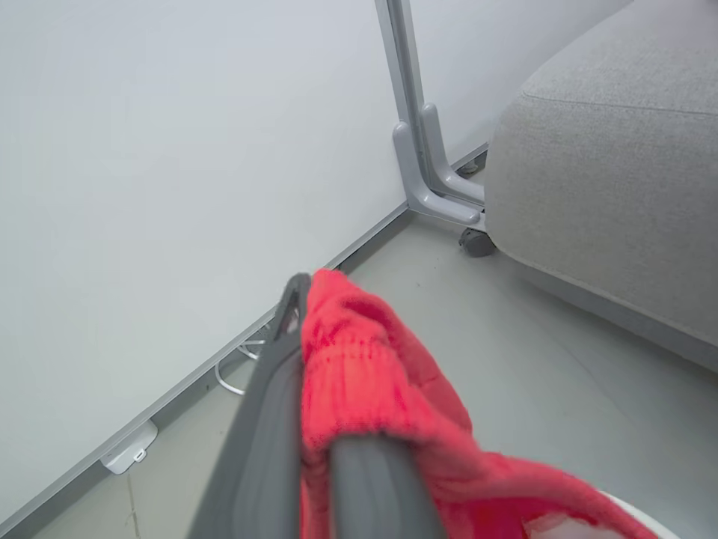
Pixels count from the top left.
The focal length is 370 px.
Pick the nearer of the point at x=191, y=317 and the point at x=618, y=32. Answer in JSON.
Answer:
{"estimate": "point at x=618, y=32"}
Tell me: the point at x=295, y=122 or the point at x=394, y=278, which is nearer the camera? Answer in JSON.
Answer:
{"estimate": "point at x=295, y=122"}
Give me the range from the camera to the point at x=25, y=132. (in meters) Answer in JSON.
Answer:
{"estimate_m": 0.342}
What distance is the point at x=188, y=445 from the camera at, in meters? Answer in JSON.
Answer:
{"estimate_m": 0.590}
Please give distance of the point at x=637, y=247 from the point at x=618, y=32. (in meters) Answer in JSON.
Answer:
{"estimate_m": 0.250}
Tell me the distance from the viewpoint to the point at x=637, y=247. (in meters) Answer in JSON.
Answer:
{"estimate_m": 0.385}
